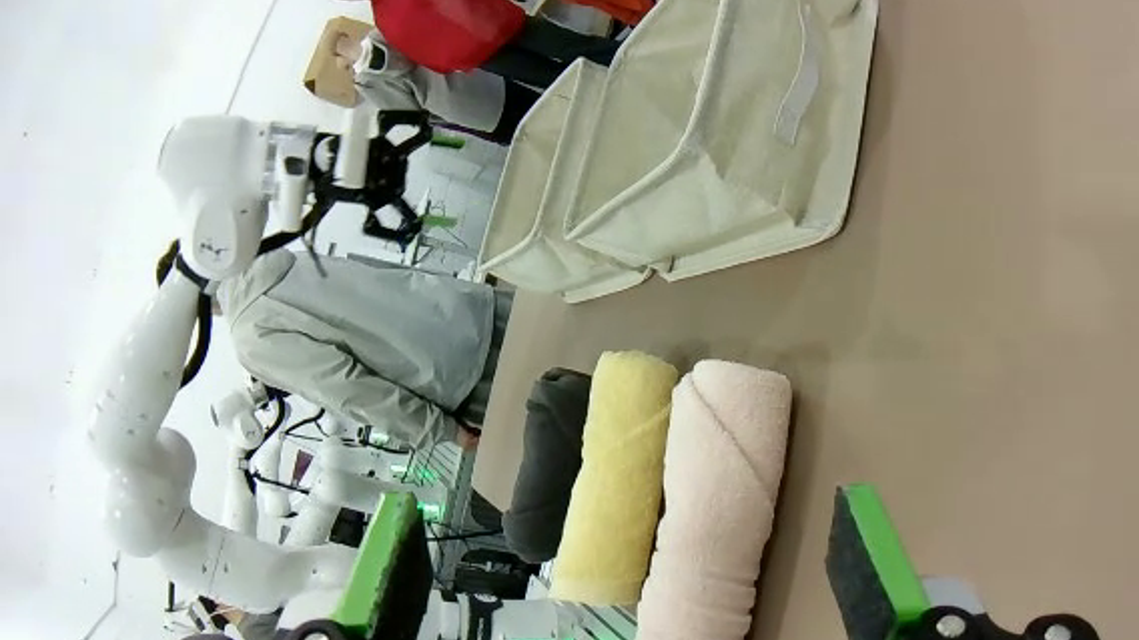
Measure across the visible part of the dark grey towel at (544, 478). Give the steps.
True size ≈ 20.8 cm
Edge pixels: (528, 560), (567, 369)
Size in pixels = √((567 − 528)² + (560 − 369)²) = 195 px
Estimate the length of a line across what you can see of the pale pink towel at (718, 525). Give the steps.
True size ≈ 7.0 cm
Edge pixels: (663, 516), (768, 534)
Size in pixels = √((768 − 663)² + (534 − 516)²) = 107 px
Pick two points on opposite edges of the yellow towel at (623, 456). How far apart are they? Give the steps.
True size ≈ 21.3 cm
Edge pixels: (593, 602), (645, 354)
Size in pixels = √((645 − 593)² + (602 − 354)²) = 253 px
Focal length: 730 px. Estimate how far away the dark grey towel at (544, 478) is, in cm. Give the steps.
Depth = focal length × true size / size in pixels = 730 × 20.8 / 195 = 77.9 cm
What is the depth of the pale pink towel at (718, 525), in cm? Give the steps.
Depth = focal length × true size / size in pixels = 730 × 7.0 / 107 = 47.8 cm
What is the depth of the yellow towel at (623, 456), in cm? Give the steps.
Depth = focal length × true size / size in pixels = 730 × 21.3 / 253 = 61.5 cm
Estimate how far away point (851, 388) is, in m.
0.444
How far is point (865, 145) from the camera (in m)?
0.496
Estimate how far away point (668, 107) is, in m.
0.742
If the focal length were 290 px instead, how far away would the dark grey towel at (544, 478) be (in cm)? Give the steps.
Depth = focal length × true size / size in pixels = 290 × 20.8 / 195 = 30.9 cm
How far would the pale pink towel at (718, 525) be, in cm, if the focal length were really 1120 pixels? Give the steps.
Depth = focal length × true size / size in pixels = 1120 × 7.0 / 107 = 73.3 cm
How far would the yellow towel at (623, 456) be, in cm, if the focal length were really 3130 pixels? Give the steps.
Depth = focal length × true size / size in pixels = 3130 × 21.3 / 253 = 263.5 cm
